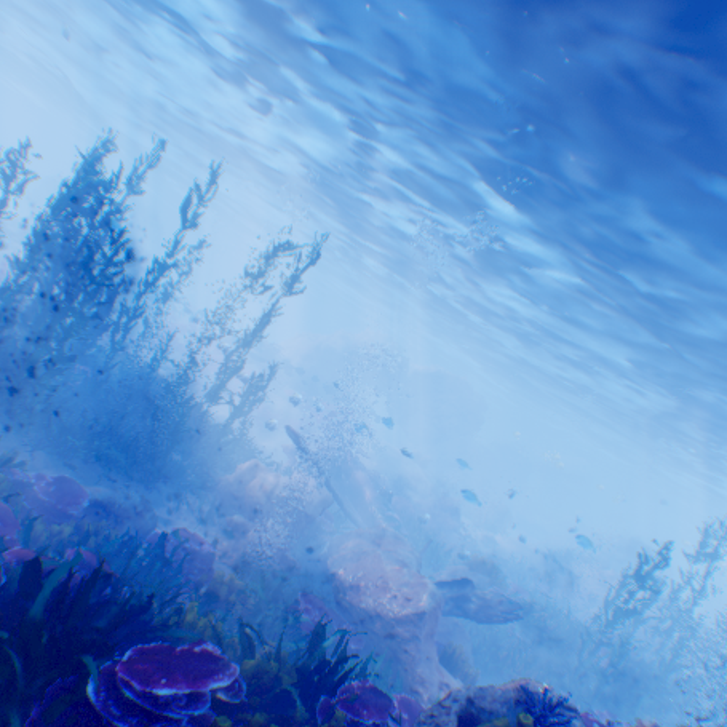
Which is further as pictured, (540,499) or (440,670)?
(540,499)

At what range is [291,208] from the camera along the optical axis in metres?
35.7

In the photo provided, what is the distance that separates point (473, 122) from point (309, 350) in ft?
90.0

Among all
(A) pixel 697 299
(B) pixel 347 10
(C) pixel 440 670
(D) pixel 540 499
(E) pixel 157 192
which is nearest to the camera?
(C) pixel 440 670

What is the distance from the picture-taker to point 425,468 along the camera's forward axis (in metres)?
42.1

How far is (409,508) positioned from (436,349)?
37901 millimetres

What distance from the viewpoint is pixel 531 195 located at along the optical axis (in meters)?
15.9

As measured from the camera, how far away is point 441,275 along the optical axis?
29.8 meters

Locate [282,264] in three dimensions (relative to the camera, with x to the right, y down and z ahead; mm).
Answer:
(-11134, -13073, 70362)

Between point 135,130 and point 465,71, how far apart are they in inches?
1476

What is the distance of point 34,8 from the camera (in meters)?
27.1

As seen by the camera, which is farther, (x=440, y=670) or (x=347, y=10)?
(x=347, y=10)

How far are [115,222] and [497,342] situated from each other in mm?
28365

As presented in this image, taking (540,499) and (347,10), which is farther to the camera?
(540,499)

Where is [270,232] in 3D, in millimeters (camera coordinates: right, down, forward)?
(-9028, -12405, 50457)

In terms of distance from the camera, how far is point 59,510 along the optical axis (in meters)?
9.71

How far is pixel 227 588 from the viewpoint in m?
9.78

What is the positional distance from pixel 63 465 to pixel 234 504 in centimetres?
468

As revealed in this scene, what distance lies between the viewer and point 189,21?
18.3 metres

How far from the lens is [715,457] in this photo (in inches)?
1286

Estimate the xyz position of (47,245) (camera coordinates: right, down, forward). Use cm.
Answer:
(-844, -308, 1374)

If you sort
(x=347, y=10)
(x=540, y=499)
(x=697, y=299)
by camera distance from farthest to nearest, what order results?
(x=540, y=499), (x=697, y=299), (x=347, y=10)

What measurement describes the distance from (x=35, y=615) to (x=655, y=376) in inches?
1040
